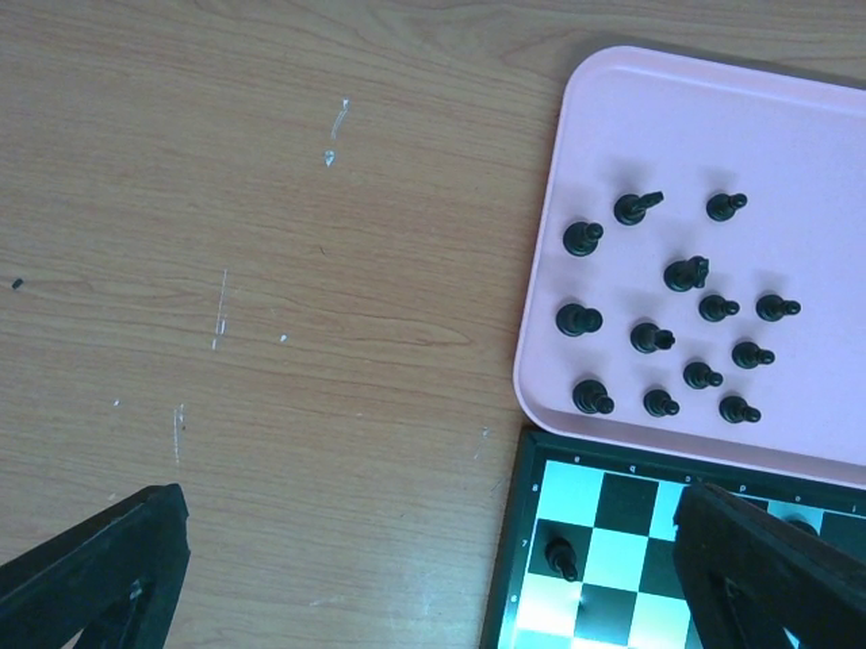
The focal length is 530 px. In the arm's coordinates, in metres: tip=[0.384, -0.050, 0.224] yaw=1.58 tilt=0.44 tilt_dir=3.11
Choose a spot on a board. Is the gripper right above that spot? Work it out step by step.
Board: at (605, 499)
Where the gripper would land: (424, 390)
Gap right in the image ≈ 0.100 m
Gap up in the image ≈ -0.060 m
Image right, in the arm's axes = (cos(yaw), sin(yaw)) = (cos(1.58), sin(1.58)) = (-0.009, 1.000)
Image up, in the arm's axes = (-sin(yaw), cos(yaw)) = (-1.000, -0.009)
Move = gap right * image right + gap up * image up = 0.100 * (-0.009, 1.000) + (-0.060) * (-1.000, -0.009) = (0.059, 0.101) m
New position = tip + move = (0.384, -0.050) + (0.059, 0.101) = (0.443, 0.051) m
Distance to move = sqrt(0.059^2 + 0.101^2) = 0.117 m
Lined up (within 0.02 m)? 0.117 >= 0.02, so no
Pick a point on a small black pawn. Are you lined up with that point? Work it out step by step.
Small black pawn: at (723, 206)
Where the gripper would land: (424, 390)
Gap right in the image ≈ 0.170 m
Gap up in the image ≈ 0.104 m
Image right, in the arm's axes = (cos(yaw), sin(yaw)) = (cos(1.58), sin(1.58)) = (-0.009, 1.000)
Image up, in the arm's axes = (-sin(yaw), cos(yaw)) = (-1.000, -0.009)
Move = gap right * image right + gap up * image up = 0.170 * (-0.009, 1.000) + 0.104 * (-1.000, -0.009) = (-0.106, 0.169) m
New position = tip + move = (0.384, -0.050) + (-0.106, 0.169) = (0.278, 0.119) m
Distance to move = sqrt((-0.106)^2 + 0.169^2) = 0.199 m
Lined up (within 0.02 m)? 0.199 >= 0.02, so no
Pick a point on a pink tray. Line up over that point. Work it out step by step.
Pink tray: at (690, 129)
Where the gripper would land: (424, 390)
Gap right in the image ≈ 0.155 m
Gap up in the image ≈ 0.152 m
Image right, in the arm's axes = (cos(yaw), sin(yaw)) = (cos(1.58), sin(1.58)) = (-0.009, 1.000)
Image up, in the arm's axes = (-sin(yaw), cos(yaw)) = (-1.000, -0.009)
Move = gap right * image right + gap up * image up = 0.155 * (-0.009, 1.000) + 0.152 * (-1.000, -0.009) = (-0.153, 0.154) m
New position = tip + move = (0.384, -0.050) + (-0.153, 0.154) = (0.231, 0.104) m
Distance to move = sqrt((-0.153)^2 + 0.154^2) = 0.217 m
Lined up already (within 0.02 m)? 0.217 >= 0.02, so no
